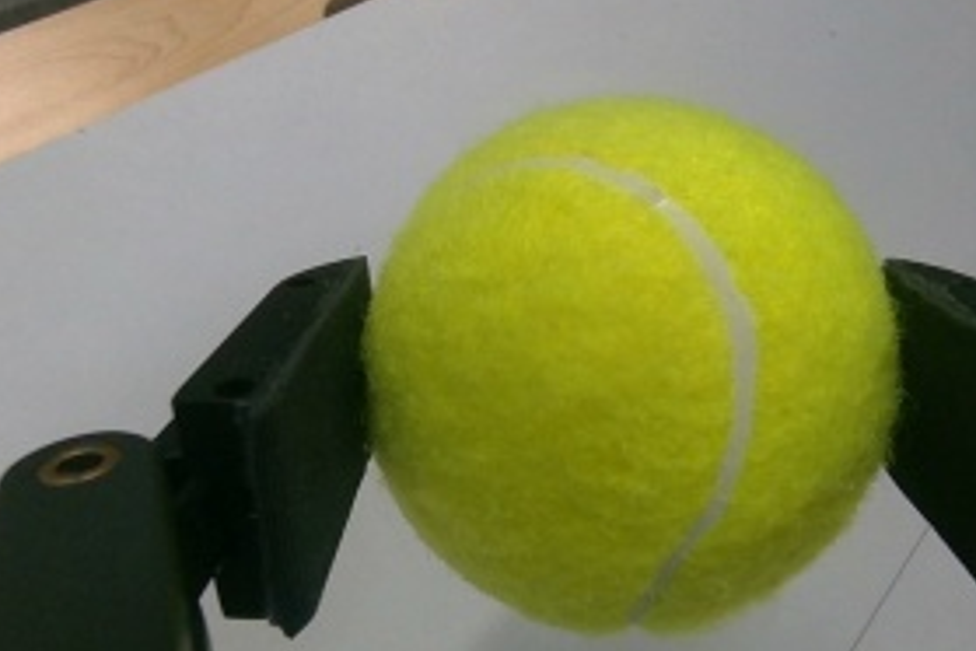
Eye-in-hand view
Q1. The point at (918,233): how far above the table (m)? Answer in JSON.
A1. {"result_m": 0.000}

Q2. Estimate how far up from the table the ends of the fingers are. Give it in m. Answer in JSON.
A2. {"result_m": 0.107}

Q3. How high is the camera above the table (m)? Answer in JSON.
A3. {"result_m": 0.193}

